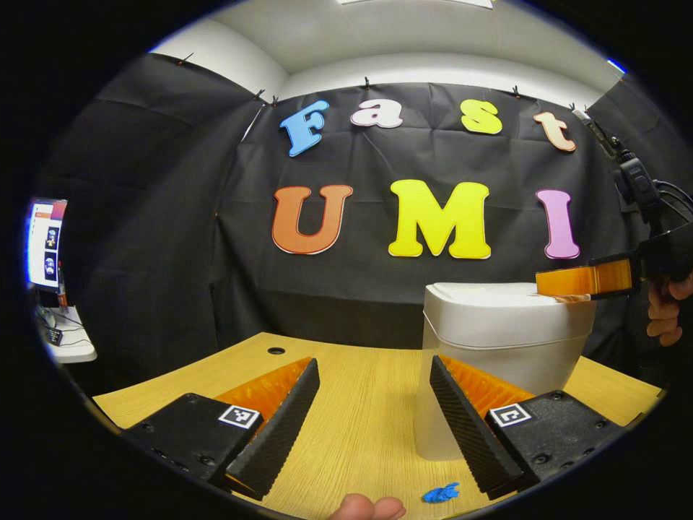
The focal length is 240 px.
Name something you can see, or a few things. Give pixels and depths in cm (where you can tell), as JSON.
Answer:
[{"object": "small blue scrap", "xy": [441, 494]}, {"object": "tabletop", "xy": [353, 404], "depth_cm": 34.9}, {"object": "garbage bin", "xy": [504, 361], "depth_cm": 14.5}]

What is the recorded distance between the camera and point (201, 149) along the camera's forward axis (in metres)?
0.65

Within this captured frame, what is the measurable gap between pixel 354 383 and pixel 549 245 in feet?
2.50

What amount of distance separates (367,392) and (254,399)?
390 millimetres

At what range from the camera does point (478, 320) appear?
153 mm

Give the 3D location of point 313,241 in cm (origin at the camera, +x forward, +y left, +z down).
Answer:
(76.1, 11.0, -6.9)

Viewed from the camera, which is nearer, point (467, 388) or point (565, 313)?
point (467, 388)

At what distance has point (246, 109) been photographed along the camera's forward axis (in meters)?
0.79

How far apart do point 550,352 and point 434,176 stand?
0.70 m

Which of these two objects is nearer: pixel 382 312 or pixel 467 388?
pixel 467 388

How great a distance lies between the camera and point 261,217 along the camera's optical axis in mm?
801

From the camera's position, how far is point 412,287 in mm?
670

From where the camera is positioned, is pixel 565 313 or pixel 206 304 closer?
pixel 565 313

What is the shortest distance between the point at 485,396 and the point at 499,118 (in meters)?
1.08

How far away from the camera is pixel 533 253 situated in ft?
1.87

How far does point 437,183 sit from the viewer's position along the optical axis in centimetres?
68.0

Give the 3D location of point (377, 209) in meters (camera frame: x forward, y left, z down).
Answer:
(0.721, -0.098, -0.184)

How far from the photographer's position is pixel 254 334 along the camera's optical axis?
0.80 metres
